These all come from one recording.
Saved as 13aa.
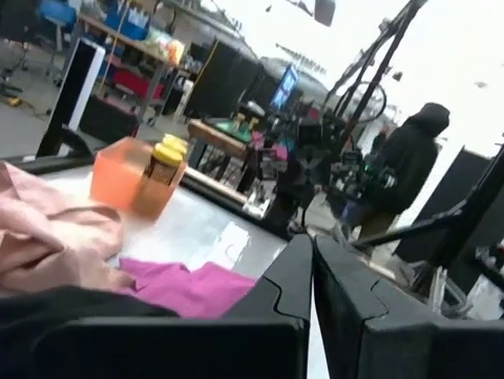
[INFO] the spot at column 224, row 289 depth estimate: 1.3 feet
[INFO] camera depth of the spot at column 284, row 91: 10.4 feet
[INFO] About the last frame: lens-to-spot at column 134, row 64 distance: 15.4 feet
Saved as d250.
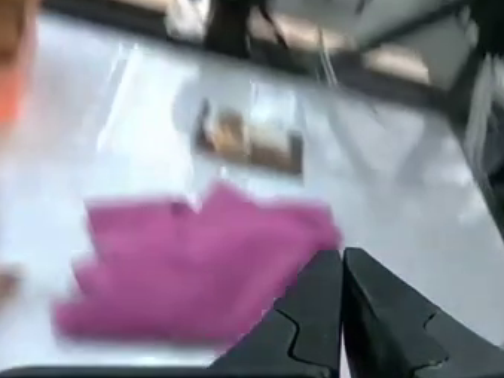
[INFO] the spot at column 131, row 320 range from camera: 1.1 feet
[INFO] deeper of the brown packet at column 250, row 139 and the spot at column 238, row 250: the brown packet at column 250, row 139
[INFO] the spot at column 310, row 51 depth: 2.4 feet
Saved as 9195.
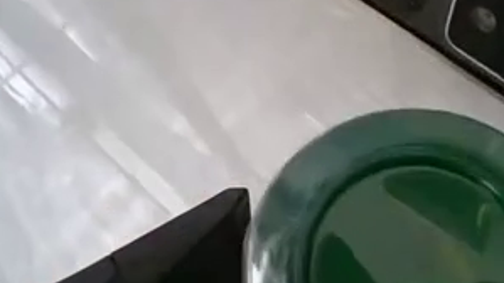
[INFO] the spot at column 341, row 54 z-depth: 0.7 feet
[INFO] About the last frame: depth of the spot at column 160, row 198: 0.7 feet
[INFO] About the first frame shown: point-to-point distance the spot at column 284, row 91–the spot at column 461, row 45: 6.6 feet
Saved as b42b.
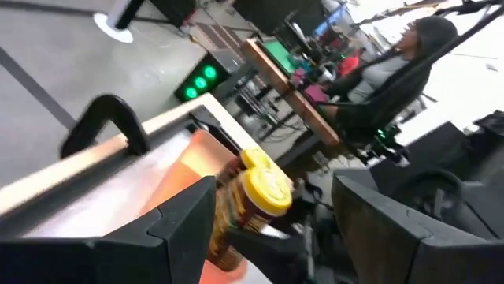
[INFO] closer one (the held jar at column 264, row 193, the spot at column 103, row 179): the held jar at column 264, row 193
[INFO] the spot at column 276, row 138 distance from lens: 9.0 feet
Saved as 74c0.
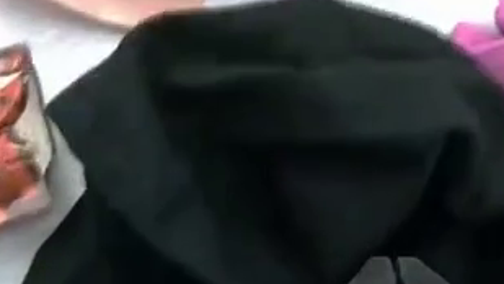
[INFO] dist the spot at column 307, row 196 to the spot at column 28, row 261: 0.4 feet
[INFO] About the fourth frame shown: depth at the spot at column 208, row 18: 13.5 feet
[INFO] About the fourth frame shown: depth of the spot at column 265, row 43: 5.4 feet
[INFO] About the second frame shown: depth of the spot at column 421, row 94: 2.4 feet
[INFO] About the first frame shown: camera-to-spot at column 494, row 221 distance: 8.6 feet
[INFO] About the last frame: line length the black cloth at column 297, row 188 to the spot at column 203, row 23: 0.2 feet
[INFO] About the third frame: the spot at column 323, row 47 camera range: 0.7 feet
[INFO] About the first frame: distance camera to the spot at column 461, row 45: 11.1 feet
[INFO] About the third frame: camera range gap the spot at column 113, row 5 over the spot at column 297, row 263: 0.6 feet
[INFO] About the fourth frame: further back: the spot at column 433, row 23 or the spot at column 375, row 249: the spot at column 433, row 23
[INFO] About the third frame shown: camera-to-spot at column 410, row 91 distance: 0.7 feet
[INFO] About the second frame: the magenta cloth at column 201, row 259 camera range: 1.2 feet
